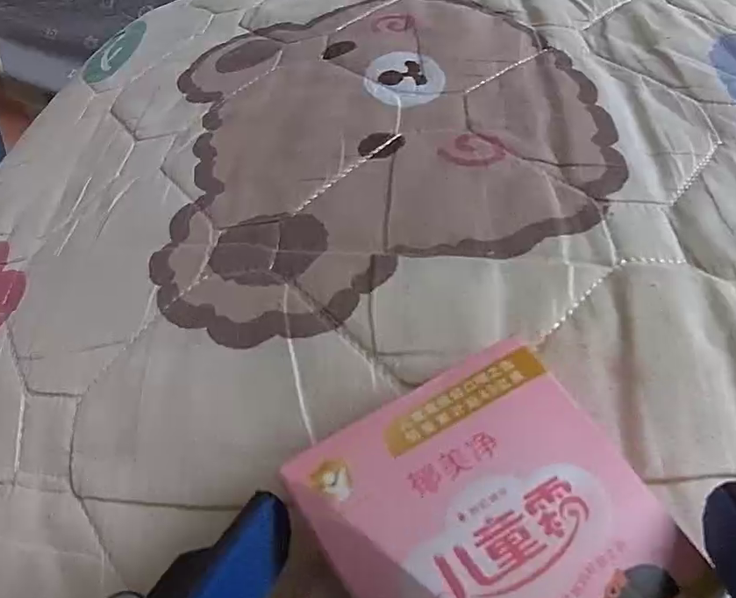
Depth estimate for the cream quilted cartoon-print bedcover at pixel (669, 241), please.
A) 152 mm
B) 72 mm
A

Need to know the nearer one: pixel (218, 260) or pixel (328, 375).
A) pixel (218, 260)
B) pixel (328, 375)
B

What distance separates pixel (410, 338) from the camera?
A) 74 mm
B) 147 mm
B

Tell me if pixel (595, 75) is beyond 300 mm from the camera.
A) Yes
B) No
B

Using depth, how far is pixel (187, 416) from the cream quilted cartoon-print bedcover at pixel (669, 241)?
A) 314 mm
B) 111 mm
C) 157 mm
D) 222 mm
C

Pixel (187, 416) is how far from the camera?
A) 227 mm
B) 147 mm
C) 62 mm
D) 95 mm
B

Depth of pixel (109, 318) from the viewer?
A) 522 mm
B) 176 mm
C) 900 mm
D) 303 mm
B

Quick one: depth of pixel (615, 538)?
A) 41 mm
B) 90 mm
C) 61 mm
B

